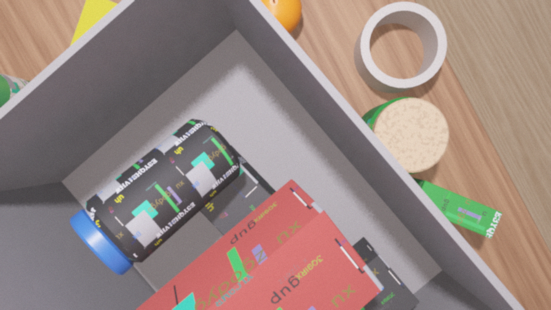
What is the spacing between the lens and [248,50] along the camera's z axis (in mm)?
509

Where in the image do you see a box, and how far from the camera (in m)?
(462, 209), 0.436 m

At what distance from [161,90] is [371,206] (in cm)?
29.1

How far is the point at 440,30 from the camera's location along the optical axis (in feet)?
1.51

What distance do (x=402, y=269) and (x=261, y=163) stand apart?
0.22m

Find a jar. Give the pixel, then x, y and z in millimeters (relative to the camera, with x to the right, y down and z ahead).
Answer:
(157, 195), at (-99, 34, 346)

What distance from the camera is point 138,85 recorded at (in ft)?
1.42

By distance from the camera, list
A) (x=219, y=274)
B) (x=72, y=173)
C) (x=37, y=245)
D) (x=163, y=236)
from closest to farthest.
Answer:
(x=219, y=274)
(x=163, y=236)
(x=37, y=245)
(x=72, y=173)

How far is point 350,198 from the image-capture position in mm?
510

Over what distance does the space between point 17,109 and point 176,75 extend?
0.21 metres

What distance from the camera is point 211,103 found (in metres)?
0.51

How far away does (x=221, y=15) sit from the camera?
1.435 feet

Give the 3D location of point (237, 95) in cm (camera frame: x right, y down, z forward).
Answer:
(-4.7, -7.3, 51.1)

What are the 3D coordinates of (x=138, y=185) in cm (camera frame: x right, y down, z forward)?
(-11.4, 2.5, 34.7)

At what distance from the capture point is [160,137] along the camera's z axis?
0.51m

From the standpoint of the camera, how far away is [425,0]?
127.1 centimetres

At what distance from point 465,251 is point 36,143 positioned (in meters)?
0.37

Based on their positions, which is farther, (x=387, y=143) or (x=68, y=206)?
(x=68, y=206)

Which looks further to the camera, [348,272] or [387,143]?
[387,143]
